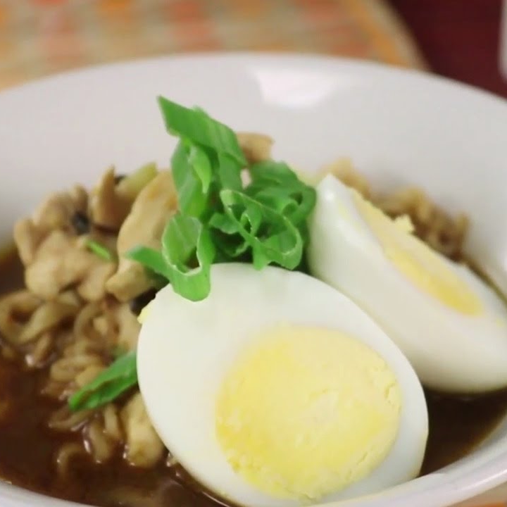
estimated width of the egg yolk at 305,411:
3.0 cm
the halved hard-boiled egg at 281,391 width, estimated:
3.9 cm
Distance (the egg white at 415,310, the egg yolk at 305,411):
3.2 cm
